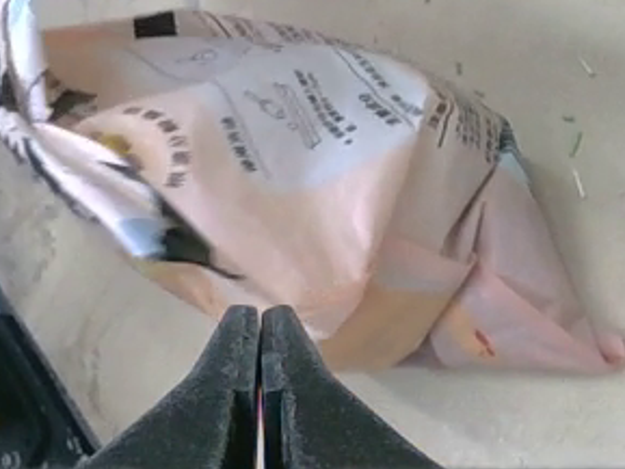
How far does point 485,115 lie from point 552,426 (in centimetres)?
11.3

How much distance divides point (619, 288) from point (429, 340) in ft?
0.22

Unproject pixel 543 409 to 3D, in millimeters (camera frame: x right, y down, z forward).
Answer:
(83, 63, 310)

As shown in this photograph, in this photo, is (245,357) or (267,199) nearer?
(245,357)

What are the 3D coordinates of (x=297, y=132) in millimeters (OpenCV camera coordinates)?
(-5, -30, 254)

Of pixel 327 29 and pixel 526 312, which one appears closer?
pixel 526 312

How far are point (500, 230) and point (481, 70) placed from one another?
0.320ft

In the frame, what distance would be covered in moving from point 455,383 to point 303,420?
0.836 ft

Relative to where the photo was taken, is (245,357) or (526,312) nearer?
(245,357)

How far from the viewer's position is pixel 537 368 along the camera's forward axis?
12.33 inches

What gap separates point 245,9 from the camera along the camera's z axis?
18.89 inches

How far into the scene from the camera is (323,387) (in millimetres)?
104

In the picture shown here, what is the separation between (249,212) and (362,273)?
0.126 ft

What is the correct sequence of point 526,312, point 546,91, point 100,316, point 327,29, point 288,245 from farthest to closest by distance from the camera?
1. point 100,316
2. point 327,29
3. point 546,91
4. point 526,312
5. point 288,245

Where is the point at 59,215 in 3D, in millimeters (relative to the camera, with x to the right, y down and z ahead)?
(-179, -14, 592)

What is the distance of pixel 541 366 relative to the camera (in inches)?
11.96

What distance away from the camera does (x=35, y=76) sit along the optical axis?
0.770 feet

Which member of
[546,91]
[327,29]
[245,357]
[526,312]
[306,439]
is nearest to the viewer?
[306,439]

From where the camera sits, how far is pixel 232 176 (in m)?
0.23

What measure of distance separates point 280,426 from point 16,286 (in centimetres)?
57.2

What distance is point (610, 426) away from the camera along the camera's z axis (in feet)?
0.96

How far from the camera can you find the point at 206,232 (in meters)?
0.23

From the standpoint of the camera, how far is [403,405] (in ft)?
1.16
